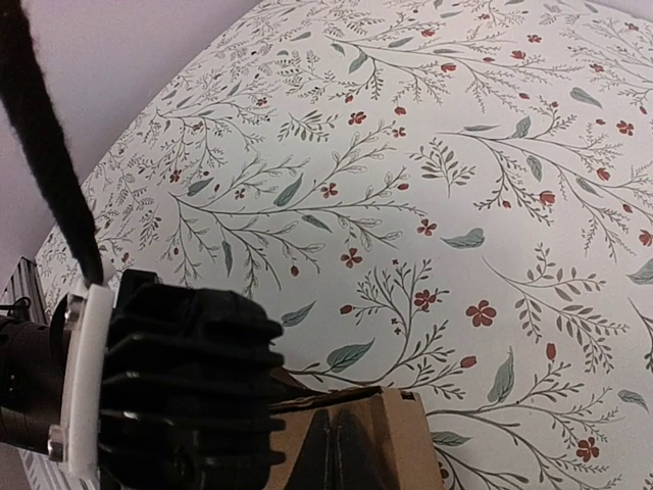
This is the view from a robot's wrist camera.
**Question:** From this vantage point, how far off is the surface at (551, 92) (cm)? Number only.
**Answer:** 23.7

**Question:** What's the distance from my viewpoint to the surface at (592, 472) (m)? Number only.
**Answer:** 0.121

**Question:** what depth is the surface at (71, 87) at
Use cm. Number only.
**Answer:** 41.6

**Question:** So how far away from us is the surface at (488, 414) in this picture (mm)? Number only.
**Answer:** 160

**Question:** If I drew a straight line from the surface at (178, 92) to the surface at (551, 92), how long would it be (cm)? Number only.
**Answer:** 49.2

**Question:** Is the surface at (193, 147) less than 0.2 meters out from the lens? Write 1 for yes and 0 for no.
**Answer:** 0

